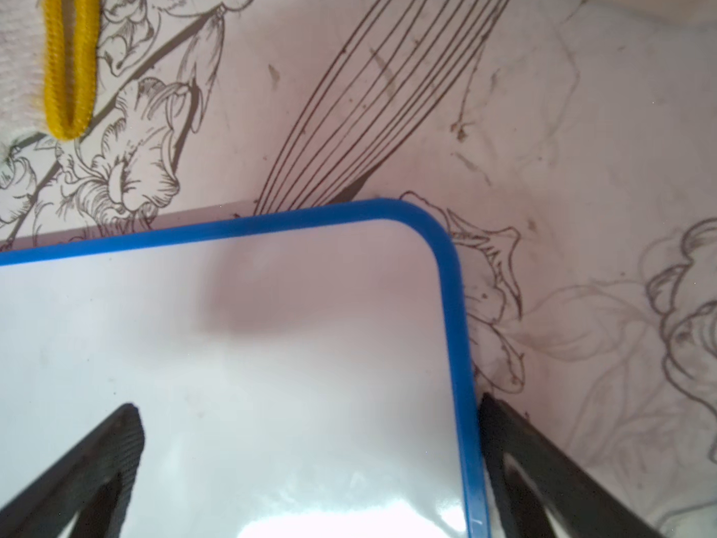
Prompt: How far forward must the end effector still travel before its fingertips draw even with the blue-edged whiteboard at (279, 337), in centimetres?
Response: Roughly 2.5cm.

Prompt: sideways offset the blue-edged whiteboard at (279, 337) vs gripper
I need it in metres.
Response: 0.011m left.

